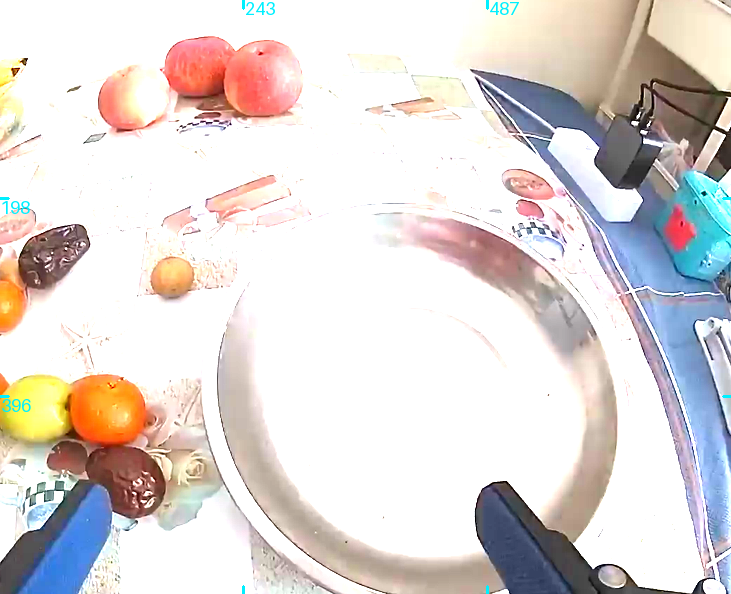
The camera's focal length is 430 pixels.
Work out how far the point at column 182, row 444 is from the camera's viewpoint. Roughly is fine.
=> ~0.19 m
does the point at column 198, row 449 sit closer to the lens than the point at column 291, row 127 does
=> yes
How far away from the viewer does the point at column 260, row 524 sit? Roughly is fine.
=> ~0.15 m
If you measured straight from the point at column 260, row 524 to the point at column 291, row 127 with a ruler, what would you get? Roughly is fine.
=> ~0.32 m
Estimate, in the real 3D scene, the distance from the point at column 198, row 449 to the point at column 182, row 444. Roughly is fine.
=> ~0.01 m
